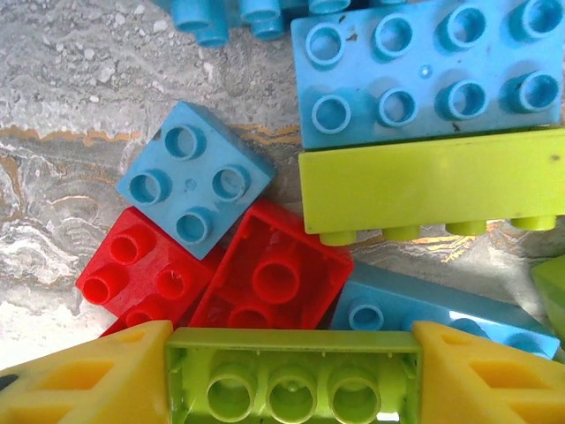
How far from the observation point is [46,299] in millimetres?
128

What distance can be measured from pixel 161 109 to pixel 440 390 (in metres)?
0.11

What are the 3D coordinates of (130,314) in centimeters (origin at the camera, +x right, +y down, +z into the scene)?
(-4.6, 3.0, 10.1)

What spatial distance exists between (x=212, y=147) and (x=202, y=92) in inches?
1.03

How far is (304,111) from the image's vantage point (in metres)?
0.09

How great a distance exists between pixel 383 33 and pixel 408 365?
0.256ft

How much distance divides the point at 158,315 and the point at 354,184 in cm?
6.8

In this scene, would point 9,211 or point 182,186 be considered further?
point 9,211

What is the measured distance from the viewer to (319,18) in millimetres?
82

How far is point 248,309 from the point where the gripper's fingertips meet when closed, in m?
0.01

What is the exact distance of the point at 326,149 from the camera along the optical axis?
91 mm

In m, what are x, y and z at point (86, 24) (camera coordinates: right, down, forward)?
(-0.062, -0.058, 0.105)

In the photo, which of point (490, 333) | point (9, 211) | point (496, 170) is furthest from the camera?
point (9, 211)

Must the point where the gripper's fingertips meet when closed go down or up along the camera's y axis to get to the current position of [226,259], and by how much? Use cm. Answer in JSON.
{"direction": "up", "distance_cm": 2.2}

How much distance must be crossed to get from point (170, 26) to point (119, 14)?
0.053 feet

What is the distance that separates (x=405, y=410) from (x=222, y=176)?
73 mm

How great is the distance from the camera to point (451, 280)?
0.11m

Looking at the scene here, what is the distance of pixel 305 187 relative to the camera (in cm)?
8.0

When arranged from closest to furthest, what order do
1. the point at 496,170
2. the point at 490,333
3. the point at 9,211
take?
the point at 496,170
the point at 490,333
the point at 9,211

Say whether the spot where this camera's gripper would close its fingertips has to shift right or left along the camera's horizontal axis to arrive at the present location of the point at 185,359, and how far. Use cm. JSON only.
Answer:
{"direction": "left", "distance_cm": 2.6}

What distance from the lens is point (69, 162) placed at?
11.5 centimetres

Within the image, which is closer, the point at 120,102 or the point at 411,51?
the point at 411,51

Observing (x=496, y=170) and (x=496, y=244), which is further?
(x=496, y=244)

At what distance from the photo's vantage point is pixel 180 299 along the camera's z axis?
0.10 metres

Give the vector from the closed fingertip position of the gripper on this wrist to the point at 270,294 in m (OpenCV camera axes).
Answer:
(-0.006, -0.012, 0.004)

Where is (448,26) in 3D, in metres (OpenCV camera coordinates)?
(0.036, -0.042, 0.078)

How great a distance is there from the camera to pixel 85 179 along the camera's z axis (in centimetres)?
11.6
